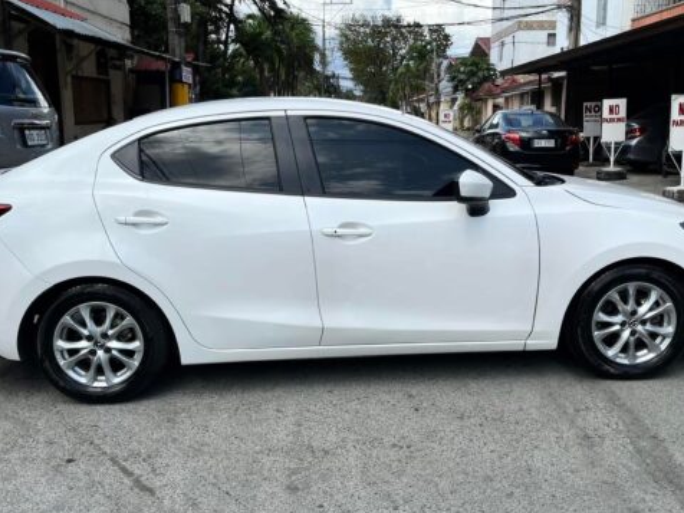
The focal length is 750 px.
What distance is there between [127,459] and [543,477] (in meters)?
1.85

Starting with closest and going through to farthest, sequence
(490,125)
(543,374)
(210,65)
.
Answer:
(543,374), (490,125), (210,65)

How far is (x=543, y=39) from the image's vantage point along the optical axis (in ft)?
172

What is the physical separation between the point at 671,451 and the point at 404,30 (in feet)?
230

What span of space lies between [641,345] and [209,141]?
2.68m

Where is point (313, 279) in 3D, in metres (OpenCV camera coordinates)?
(-0.15, 0.12, 4.00)

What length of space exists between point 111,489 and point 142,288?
1.12 meters

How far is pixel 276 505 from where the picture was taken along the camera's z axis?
3.04 metres

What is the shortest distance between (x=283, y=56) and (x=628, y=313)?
107ft

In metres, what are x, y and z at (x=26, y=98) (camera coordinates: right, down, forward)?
(-3.17, -1.59, 7.57)

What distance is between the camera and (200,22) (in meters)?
24.4

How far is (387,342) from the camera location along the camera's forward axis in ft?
13.5

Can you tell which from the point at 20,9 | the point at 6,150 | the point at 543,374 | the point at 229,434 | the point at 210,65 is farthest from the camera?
the point at 210,65

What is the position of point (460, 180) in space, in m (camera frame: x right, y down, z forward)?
(0.62, -0.40, 3.95)

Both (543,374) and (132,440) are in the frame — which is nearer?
(132,440)

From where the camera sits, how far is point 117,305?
156 inches

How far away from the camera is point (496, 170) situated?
13.7ft

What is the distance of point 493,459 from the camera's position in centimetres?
339

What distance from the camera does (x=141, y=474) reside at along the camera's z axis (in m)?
3.29

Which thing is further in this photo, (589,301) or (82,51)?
(82,51)

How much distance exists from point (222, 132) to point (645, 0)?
25.7 metres

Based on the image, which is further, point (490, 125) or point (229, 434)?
point (490, 125)

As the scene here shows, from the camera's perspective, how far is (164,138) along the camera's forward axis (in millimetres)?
4111
